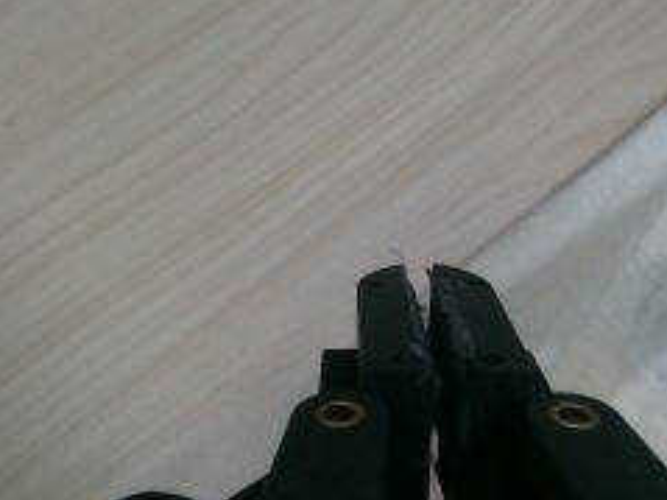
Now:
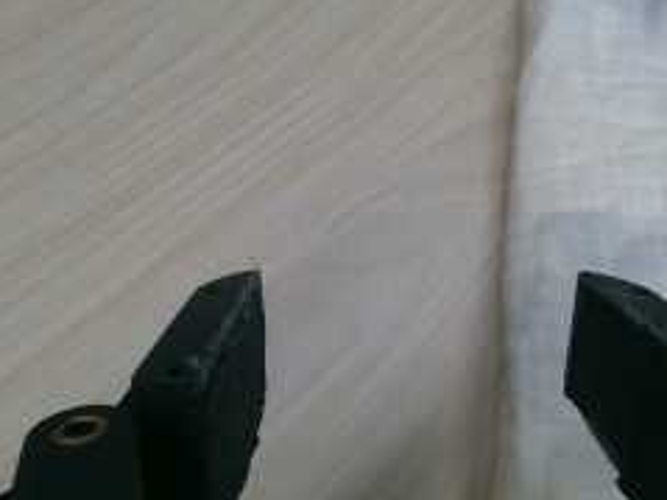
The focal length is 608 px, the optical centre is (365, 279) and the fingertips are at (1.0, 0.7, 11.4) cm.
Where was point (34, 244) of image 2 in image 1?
[189, 231]
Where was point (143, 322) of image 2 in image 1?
[285, 306]
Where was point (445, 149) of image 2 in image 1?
[571, 148]
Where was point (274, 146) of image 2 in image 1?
[405, 143]
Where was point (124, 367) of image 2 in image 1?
[268, 346]
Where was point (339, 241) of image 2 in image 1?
[466, 236]
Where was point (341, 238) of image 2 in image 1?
[469, 234]
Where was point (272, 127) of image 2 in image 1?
[402, 124]
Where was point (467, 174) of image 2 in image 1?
[588, 172]
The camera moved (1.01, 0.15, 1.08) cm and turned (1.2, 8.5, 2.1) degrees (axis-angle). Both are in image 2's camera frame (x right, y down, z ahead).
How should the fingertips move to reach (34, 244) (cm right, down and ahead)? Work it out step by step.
Same point in image 1: (189, 231)
Lens distortion: small
Corrected for the turn = (189, 231) rotated by (-1.2, -8.5, -2.1) degrees = (85, 250)
Parallax in x = 85 − 34 = 51 px
Pixels from centre = 85 − 365 = -280 px
Depth = (focal length × move right − pixels from centre × move ahead) / parallax = (608 × 1.01 − (-280) × 1.08) / 51 = (614.08 − (-302.4)) / 51 = 916.48 / 51 = 18.0 cm
Right of the camera = (x − centre x) × depth / focal length = (34 − 365) × 18.0 / 608 = -9.8 cm
Down from the camera = (y − centre y) × depth / focal length = (244 − 279) × 18.0 / 608 = -1.0 cm
Offset = (right, down, depth) − fingertips = (-9.8, -1.0, 18.0) − (1.0, 0.7, 11.4) = (-10.8, -1.7, 6.6) cm
Would the fingertips close on that exact spot? no
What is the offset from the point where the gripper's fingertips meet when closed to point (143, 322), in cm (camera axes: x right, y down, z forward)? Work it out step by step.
Same point in image 1: (285, 306)
Lens distortion: small
Corrected for the turn = (285, 306) rotated by (-1.2, -8.5, -2.1) degrees = (192, 325)
Parallax in x = 192 − 143 = 49 px
Pixels from centre = 192 − 365 = -173 px
Depth = (focal length × move right − pixels from centre × move ahead) / parallax = (608 × 1.01 − (-173) × 1.08) / 49 = (614.08 − (-186.84)) / 49 = 800.92 / 49 = 16.3 cm
Right of the camera = (x − centre x) × depth / focal length = (143 − 365) × 16.3 / 608 = -6.0 cm
Down from the camera = (y − centre y) × depth / focal length = (322 − 279) × 16.3 / 608 = 1.2 cm
Offset = (right, down, depth) − fingertips = (-6.0, 1.2, 16.3) − (1.0, 0.7, 11.4) = (-7.0, 0.5, 4.9) cm
Would the fingertips close on that exact spot? no
